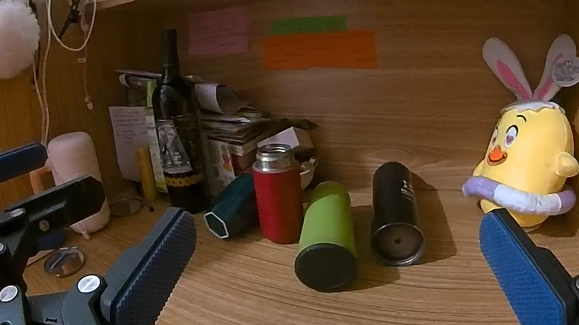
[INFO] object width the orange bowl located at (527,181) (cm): can't see any orange bowl
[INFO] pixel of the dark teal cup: (233,206)
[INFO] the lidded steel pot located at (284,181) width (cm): lidded steel pot not found
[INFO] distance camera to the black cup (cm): 37.9
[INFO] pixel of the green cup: (328,236)
